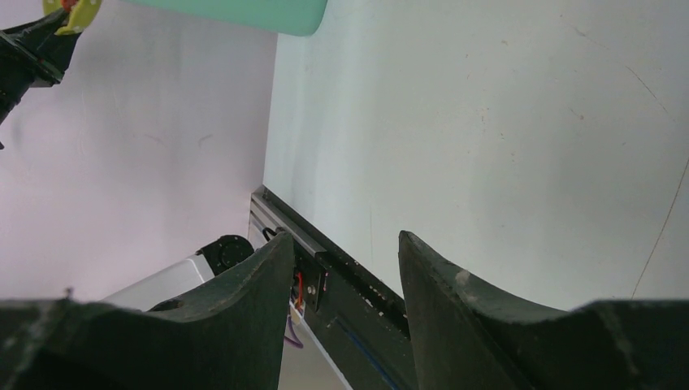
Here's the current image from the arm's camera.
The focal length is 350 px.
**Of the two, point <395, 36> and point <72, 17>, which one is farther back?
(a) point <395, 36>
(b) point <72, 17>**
(b) point <72, 17>

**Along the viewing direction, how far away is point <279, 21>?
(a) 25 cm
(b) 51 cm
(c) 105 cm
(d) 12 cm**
(b) 51 cm

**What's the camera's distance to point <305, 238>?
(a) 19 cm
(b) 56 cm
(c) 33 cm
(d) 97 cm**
(b) 56 cm

